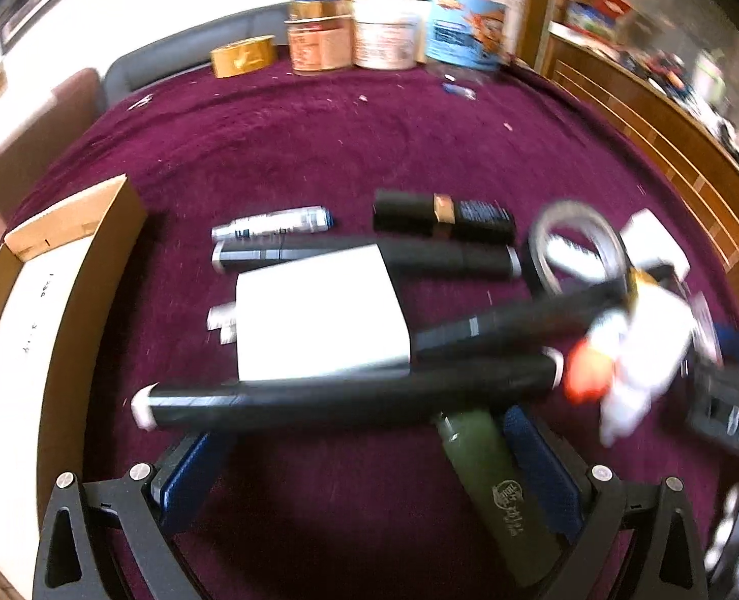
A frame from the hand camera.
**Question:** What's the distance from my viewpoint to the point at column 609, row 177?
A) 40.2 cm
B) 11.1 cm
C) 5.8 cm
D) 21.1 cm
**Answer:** D) 21.1 cm

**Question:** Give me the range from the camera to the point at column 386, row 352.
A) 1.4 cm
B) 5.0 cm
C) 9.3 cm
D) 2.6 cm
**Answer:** C) 9.3 cm

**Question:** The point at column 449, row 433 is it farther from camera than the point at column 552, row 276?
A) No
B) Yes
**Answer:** A) No

